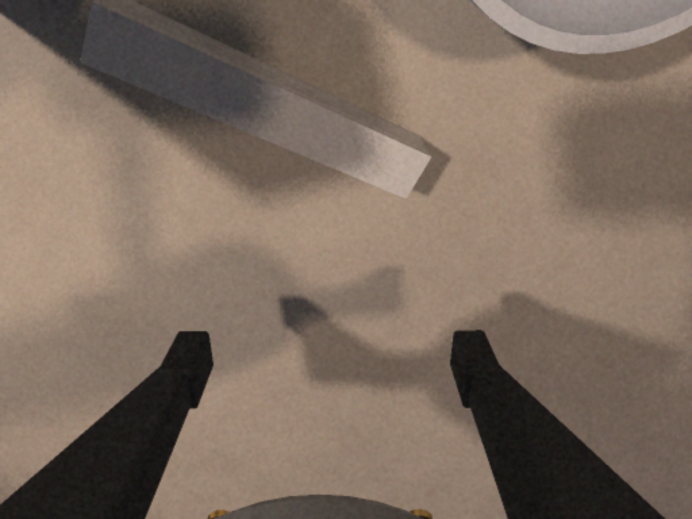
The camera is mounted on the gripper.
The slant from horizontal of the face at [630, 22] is 85 deg.
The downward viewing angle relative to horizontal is 56 deg.
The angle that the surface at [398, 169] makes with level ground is 0 deg.
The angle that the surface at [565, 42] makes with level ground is 0 deg.
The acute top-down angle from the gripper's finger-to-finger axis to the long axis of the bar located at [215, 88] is 26 deg.
